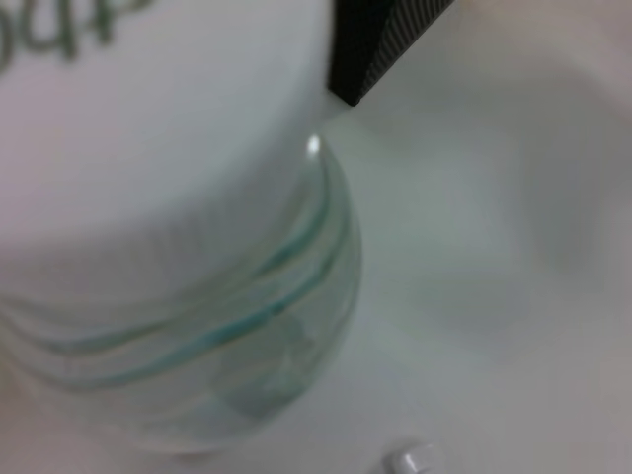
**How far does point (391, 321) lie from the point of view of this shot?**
approx. 211 mm

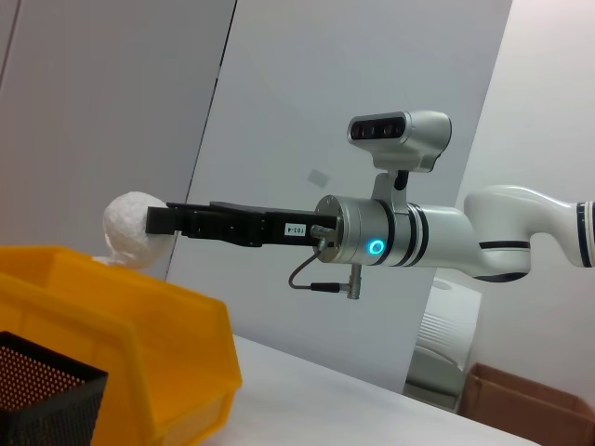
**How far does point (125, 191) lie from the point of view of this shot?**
approx. 731 mm

